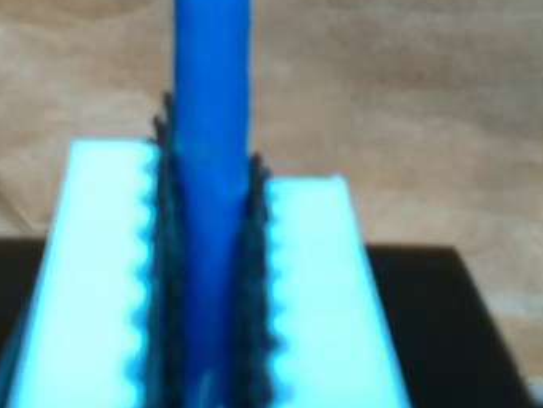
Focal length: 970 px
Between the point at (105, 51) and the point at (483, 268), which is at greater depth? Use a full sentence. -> Of the pair the point at (105, 51) and the point at (483, 268), the one farther out is the point at (483, 268).
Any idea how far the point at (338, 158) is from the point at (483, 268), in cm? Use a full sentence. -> The Euclidean distance from the point at (338, 158) to the point at (483, 268) measures 9.3 centimetres.
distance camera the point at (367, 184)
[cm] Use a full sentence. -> The point at (367, 184) appears at a camera distance of 41.5 centimetres.
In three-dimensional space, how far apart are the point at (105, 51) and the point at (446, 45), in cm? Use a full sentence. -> The estimated distance from the point at (446, 45) to the point at (105, 51) is 12.9 centimetres.
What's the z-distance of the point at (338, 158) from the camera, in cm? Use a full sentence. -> The distance between the camera and the point at (338, 158) comes out to 40.6 centimetres.
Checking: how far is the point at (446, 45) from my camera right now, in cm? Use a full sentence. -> From the viewpoint of this photo, the point at (446, 45) is 35.9 centimetres away.
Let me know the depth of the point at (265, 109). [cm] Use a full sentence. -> Looking through the camera, the point at (265, 109) is about 38.9 centimetres away.
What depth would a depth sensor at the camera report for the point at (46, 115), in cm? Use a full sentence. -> The depth of the point at (46, 115) is 40.0 centimetres.
